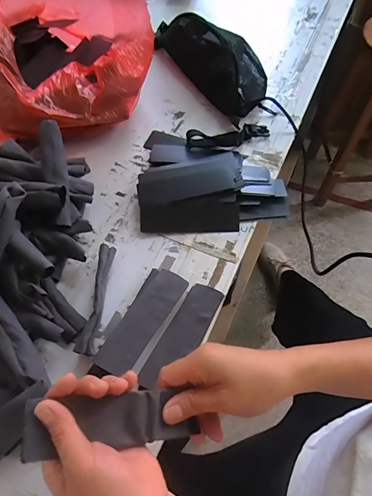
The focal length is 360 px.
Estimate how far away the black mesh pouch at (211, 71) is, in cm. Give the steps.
Edges: (163, 21), (253, 109)
True size: about 24.9 cm
Size in pixels = sqrt((253 - 163)^2 + (109 - 21)^2) = 126 px
Depth = focal length * true size / size in pixels = 360 * 24.9 / 126 = 71.1 cm
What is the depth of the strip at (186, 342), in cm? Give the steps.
Edges: (212, 288), (149, 388)
True size: about 15.1 cm
Size in pixels = sqrt((212 - 149)^2 + (388 - 288)^2) = 118 px
Depth = focal length * true size / size in pixels = 360 * 15.1 / 118 = 46.1 cm
